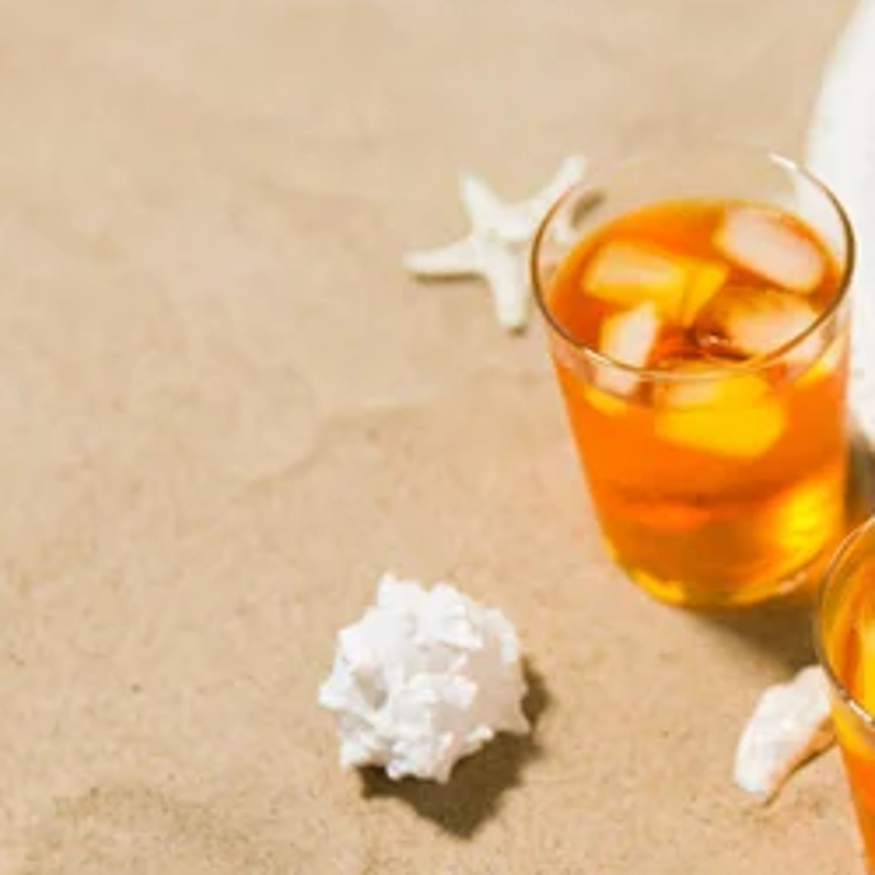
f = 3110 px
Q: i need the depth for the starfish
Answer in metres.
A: 0.89 m
